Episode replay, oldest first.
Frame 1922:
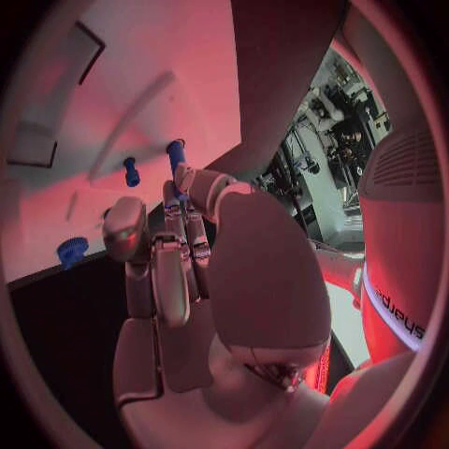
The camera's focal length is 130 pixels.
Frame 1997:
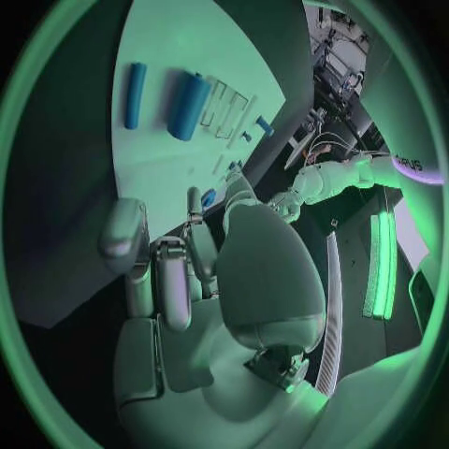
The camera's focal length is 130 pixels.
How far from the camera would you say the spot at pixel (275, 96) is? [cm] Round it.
Maybe 23 cm.

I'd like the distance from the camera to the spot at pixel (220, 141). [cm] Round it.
It's about 23 cm away.

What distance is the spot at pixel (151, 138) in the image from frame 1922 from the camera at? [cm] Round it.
9 cm or so.

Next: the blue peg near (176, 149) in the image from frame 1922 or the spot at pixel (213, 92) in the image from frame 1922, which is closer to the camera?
Going with the spot at pixel (213, 92) in the image from frame 1922.

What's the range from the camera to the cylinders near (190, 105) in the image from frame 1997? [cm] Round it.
I'd estimate 10 cm.

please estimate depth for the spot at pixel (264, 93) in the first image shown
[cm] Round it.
The spot at pixel (264, 93) in the first image shown sits about 12 cm away.

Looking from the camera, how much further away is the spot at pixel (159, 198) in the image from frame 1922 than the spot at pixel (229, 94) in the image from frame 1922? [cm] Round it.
Estimated 11 cm.

